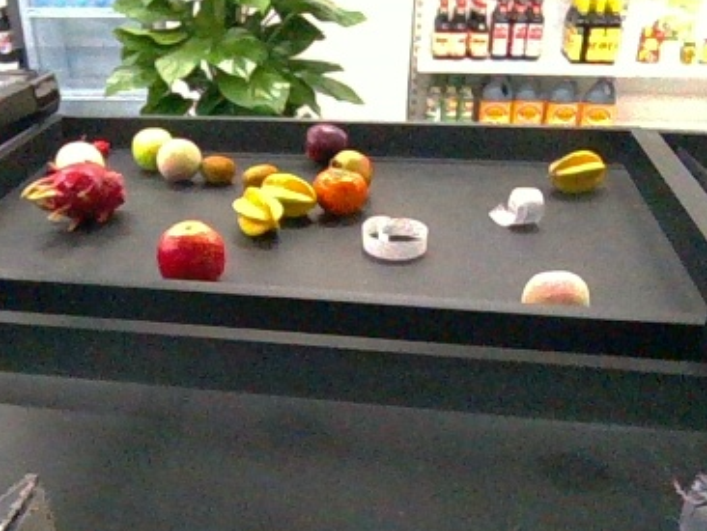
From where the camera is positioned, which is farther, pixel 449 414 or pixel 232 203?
pixel 232 203

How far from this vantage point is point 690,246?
3.798 ft

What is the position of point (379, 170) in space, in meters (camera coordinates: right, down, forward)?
(0.047, -0.178, 1.495)

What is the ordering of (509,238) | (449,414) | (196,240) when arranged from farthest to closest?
(509,238) → (196,240) → (449,414)

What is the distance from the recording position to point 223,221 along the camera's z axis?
1.29 m

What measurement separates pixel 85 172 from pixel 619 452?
907mm

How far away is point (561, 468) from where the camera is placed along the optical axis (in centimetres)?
75.5

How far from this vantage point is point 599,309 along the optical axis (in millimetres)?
917

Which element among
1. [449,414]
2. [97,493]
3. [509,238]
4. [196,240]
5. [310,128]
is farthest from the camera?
[310,128]

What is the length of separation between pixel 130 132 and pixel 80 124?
109 mm

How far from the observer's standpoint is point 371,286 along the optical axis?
1.09 meters

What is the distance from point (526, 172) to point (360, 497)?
3.106ft

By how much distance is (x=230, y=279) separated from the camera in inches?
43.41

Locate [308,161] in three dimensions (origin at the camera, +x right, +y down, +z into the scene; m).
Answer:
(-0.093, -0.208, 1.563)

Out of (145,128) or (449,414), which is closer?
(449,414)

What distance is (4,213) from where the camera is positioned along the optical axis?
130.3cm

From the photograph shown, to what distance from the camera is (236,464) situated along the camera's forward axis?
74.1 centimetres

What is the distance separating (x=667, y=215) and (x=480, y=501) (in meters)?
0.73

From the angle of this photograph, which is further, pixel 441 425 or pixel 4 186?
pixel 4 186

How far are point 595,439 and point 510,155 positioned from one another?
862mm

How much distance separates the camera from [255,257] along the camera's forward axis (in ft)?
3.81

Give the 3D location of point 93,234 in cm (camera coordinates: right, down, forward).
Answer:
(-42.5, -5.1, 123.3)

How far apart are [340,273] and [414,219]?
9.19 inches
